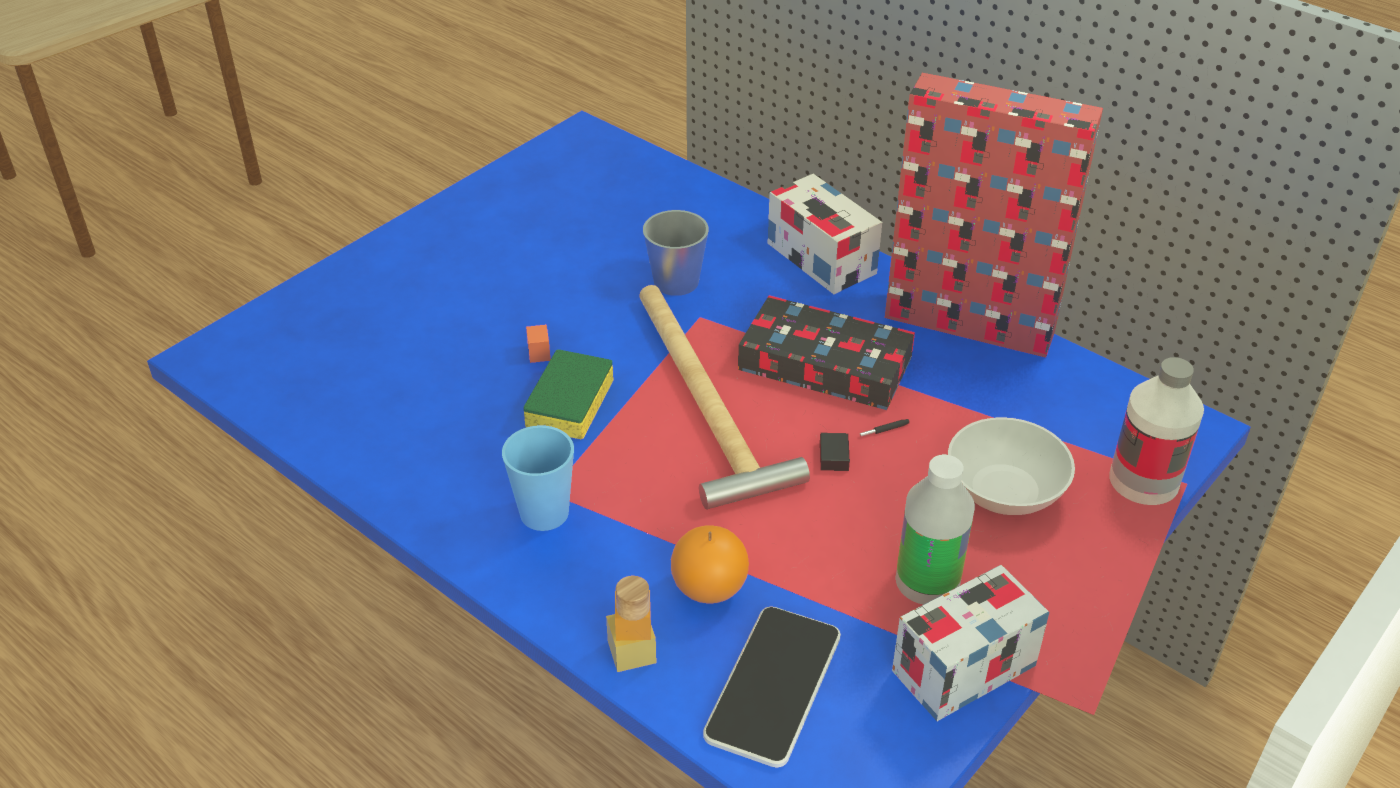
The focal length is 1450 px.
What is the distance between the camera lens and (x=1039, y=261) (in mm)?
1544

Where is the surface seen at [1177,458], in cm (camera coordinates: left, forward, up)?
(-46.6, 141.2, -6.3)

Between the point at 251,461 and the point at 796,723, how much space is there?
1.508m

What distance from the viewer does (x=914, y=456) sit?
1.505 meters

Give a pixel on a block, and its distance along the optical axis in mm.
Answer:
[834, 452], 1486 mm

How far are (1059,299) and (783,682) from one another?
0.566m

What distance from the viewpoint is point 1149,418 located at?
1389mm

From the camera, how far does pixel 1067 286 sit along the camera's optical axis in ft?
6.275

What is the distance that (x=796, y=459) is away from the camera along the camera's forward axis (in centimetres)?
146.5

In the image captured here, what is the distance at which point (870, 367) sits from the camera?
1.551 metres

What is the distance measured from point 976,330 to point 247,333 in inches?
32.67

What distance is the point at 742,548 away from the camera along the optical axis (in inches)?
52.72

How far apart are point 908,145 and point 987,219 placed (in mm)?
117

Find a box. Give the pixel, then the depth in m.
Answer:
(826, 352), 1.569 m

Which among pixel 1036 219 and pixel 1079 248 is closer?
pixel 1036 219

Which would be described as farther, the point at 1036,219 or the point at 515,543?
the point at 1036,219

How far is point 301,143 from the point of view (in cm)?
322.7

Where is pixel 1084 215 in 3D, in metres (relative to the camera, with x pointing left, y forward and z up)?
(-0.488, 1.834, 0.226)

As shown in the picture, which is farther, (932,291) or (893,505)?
(932,291)
